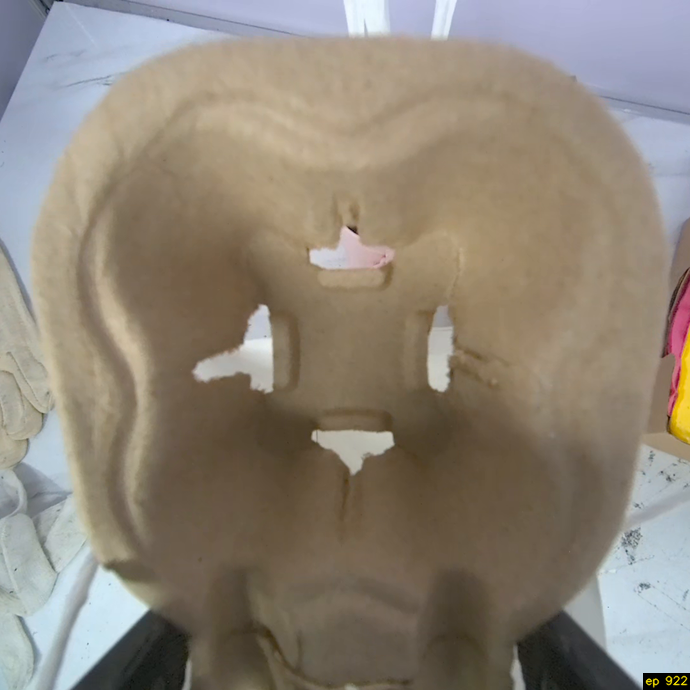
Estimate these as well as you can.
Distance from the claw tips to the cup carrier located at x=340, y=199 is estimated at 80 millimeters.
